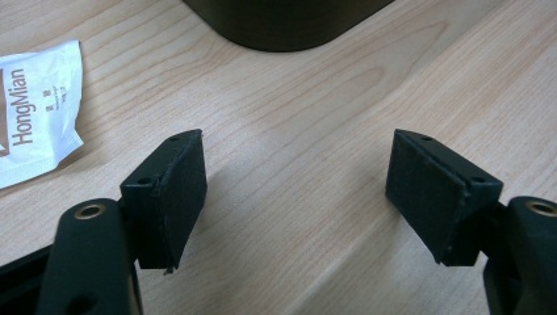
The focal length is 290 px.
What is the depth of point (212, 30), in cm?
13.8
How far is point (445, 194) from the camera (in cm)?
6.9
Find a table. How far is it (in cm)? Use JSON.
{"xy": [296, 104], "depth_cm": 12.1}
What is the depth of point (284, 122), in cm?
11.7
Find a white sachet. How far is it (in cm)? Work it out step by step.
Position in the image: (36, 109)
Opposite edges: (5, 114), (76, 114)
Span in pixels = 76 - 5 = 71 px
Physical span: about 2.9 cm
Depth = focal length * physical span / span in pixels = 290 * 2.9 / 71 = 11.8 cm
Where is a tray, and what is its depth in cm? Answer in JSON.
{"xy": [289, 22], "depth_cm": 11.8}
